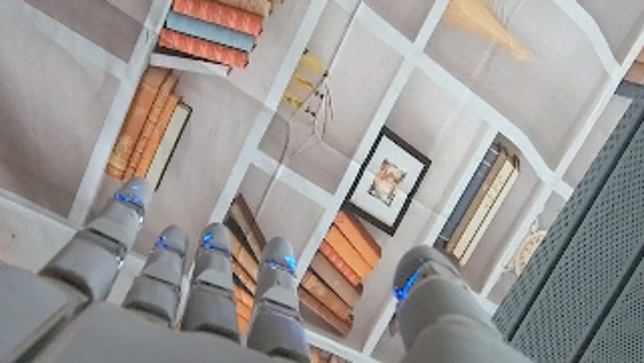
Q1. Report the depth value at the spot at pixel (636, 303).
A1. about 52.4 in

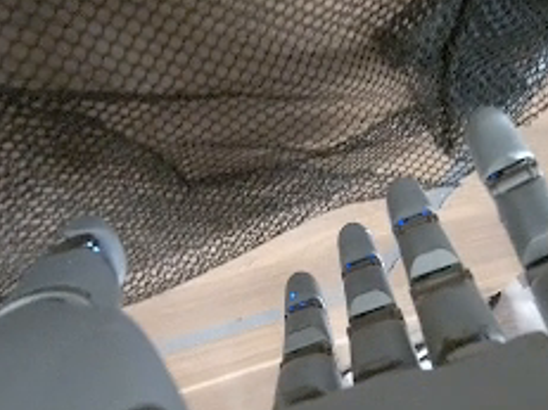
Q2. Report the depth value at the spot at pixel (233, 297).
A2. about 12.4 in

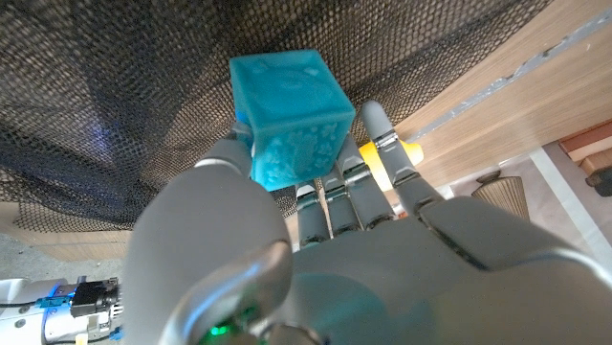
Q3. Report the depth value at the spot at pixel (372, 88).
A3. about 7.1 in

